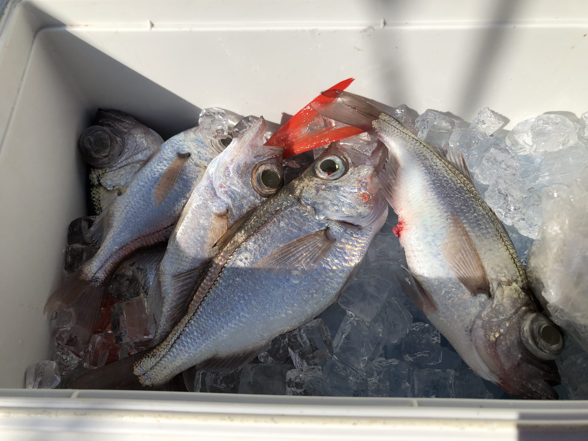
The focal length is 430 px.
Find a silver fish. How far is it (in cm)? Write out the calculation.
Location: (269, 270)
Endpoints: (72, 385), (387, 155)
Size in pixels = √((387 - 72)² + (385 - 155)²) = 390 px
True size ≈ 26.6 cm
Distance = focal length × true size / size in pixels = 430 × 26.6 / 390 = 29.3 cm
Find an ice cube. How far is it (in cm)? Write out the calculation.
Location: (358, 342)
Endpoints: (343, 363), (376, 320)
Size in pixels = √((376 - 343)² + (363 - 320)²) = 54 px
True size ≈ 3.9 cm
Distance = focal length × true size / size in pixels = 430 × 3.9 / 54 = 31.1 cm
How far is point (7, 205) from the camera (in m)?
0.289
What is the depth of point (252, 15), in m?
0.307
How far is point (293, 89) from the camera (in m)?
0.345
